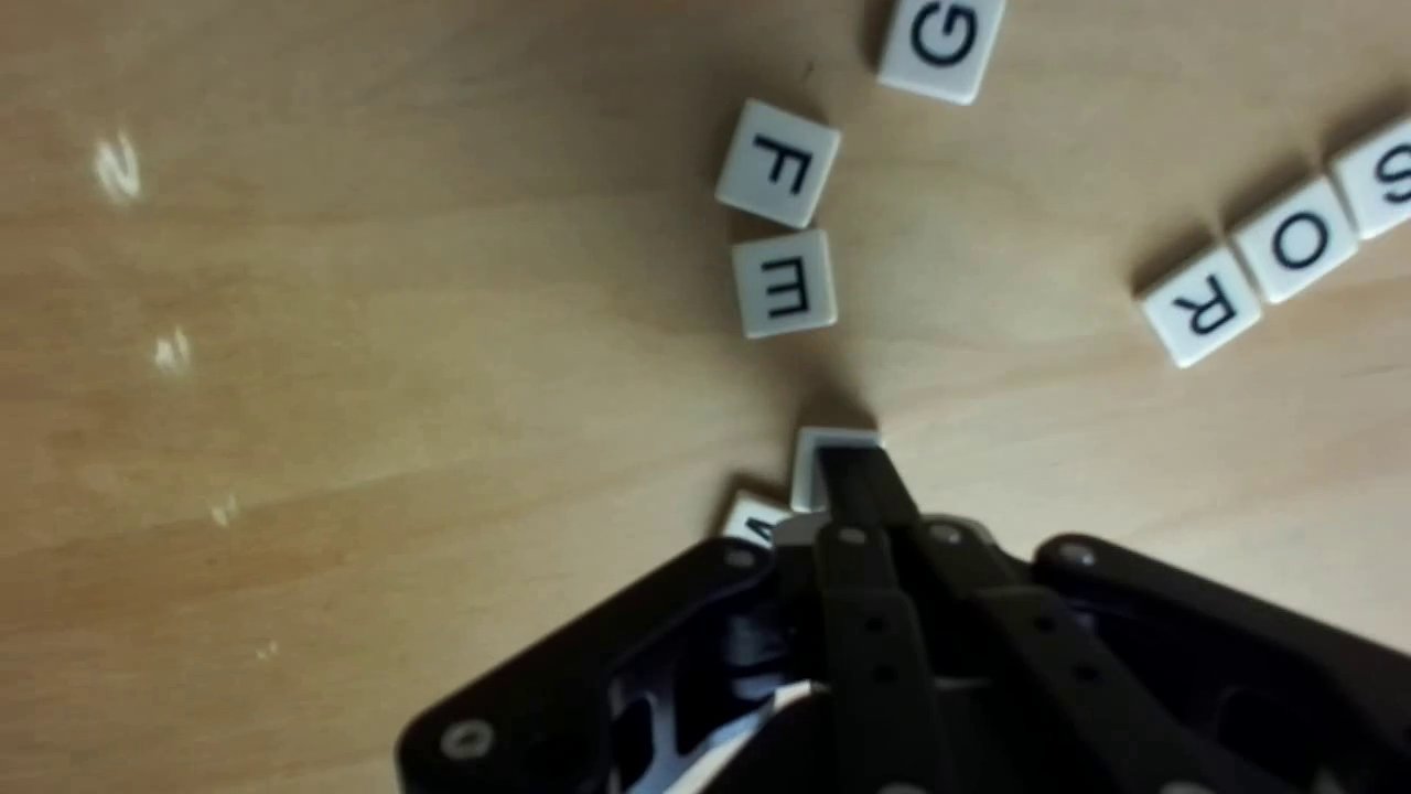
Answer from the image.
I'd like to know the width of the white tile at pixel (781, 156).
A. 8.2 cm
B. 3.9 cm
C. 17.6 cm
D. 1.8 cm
D.
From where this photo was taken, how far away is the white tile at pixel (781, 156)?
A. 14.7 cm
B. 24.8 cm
A.
